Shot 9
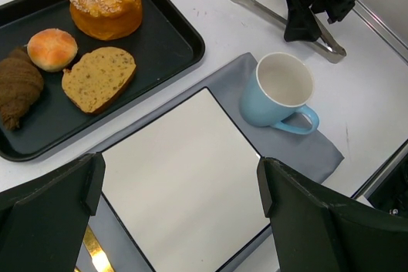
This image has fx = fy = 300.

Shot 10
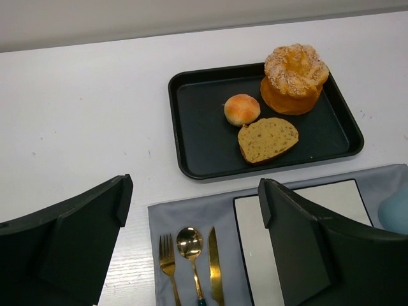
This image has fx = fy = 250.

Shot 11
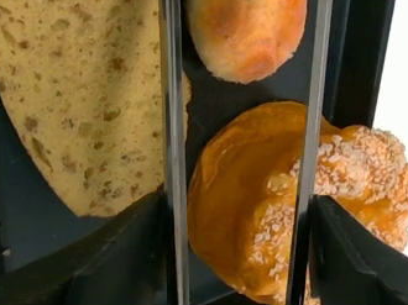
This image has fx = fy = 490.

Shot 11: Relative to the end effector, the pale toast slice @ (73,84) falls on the left.
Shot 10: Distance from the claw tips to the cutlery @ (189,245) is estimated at 0.259 metres.
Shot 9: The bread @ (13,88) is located 0.336 metres from the end effector's fingertips.
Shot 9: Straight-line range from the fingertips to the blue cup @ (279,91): 0.335 metres.
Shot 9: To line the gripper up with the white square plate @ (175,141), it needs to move 0.018 metres left.
